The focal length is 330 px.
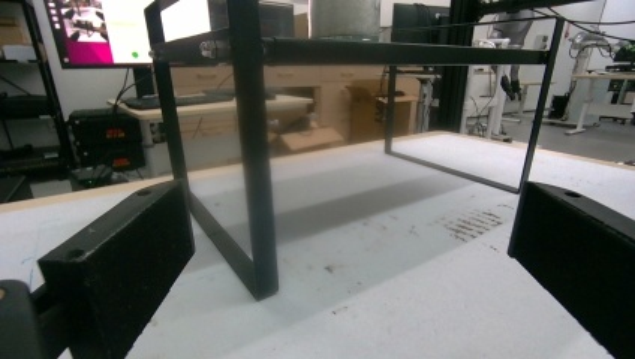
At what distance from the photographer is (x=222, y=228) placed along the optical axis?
0.904 feet

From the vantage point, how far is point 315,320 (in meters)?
0.183

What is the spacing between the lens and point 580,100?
13.328 ft

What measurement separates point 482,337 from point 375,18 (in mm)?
197

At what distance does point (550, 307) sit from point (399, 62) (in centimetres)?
17.9

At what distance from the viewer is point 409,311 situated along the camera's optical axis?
190 millimetres

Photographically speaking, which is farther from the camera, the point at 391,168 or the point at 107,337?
the point at 391,168

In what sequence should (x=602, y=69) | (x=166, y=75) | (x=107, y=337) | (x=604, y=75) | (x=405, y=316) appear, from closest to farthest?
1. (x=107, y=337)
2. (x=405, y=316)
3. (x=166, y=75)
4. (x=604, y=75)
5. (x=602, y=69)

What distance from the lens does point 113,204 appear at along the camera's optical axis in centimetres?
32.3

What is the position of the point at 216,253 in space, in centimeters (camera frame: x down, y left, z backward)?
(5.6, 7.7, -24.5)

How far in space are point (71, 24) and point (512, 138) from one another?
3781 mm

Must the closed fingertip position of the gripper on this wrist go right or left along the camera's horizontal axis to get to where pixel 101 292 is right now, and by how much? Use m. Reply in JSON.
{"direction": "left", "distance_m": 0.049}

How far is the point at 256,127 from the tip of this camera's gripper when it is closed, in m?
0.071

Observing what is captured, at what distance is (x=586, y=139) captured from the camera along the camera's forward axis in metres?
3.633

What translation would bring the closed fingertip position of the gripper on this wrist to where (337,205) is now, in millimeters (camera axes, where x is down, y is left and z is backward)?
(18, -10, -216)

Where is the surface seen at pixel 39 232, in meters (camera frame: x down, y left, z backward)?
(0.044, 0.231, -0.268)

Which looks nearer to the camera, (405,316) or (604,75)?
(405,316)

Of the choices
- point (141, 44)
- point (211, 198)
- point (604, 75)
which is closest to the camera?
point (211, 198)

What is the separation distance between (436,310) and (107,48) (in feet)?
5.135

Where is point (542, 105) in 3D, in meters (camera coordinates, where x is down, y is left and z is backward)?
(-0.077, -0.231, -0.332)

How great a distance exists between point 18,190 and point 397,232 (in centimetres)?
154.6

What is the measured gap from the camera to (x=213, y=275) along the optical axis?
0.220 meters

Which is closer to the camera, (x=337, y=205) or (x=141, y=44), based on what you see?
(x=337, y=205)

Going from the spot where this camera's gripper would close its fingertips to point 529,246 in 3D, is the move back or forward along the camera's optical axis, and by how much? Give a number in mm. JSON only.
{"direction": "back", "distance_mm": 26}

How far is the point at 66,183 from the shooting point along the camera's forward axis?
2.294m

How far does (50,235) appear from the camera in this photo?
0.863 ft

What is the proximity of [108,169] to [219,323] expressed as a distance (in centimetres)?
152.2
